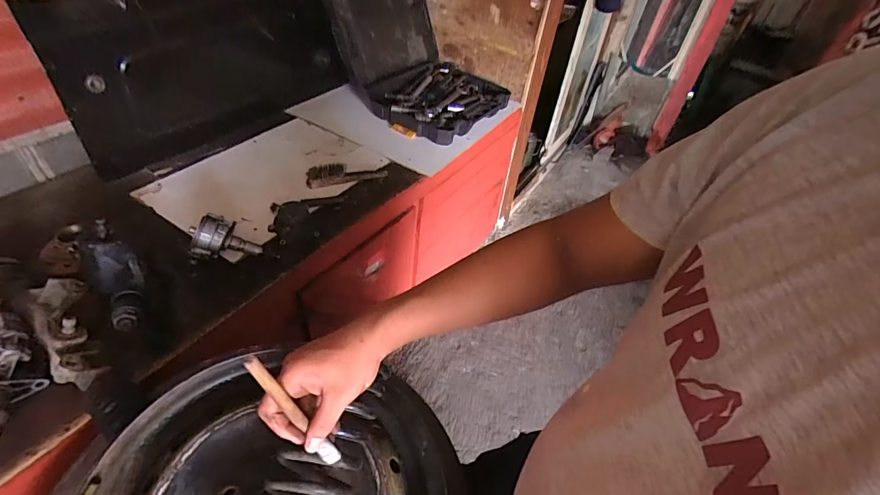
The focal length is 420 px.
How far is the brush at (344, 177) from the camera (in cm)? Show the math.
Edges: (306, 184), (388, 171)
Actual size across the line of sight ≈ 21.8 cm
Size in pixels = √((388 − 306)² + (184 − 171)²) = 83 px
Distance from the camera = focal length × actual size / size in pixels = 420 × 21.8 / 83 = 110.3 cm
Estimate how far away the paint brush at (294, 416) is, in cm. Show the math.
Edges: (245, 361), (336, 463)
Actual size across the line of sight ≈ 12.2 cm
Size in pixels = √((336 − 245)² + (463 − 361)²) = 137 px
Distance from the camera = focal length × actual size / size in pixels = 420 × 12.2 / 137 = 37.4 cm
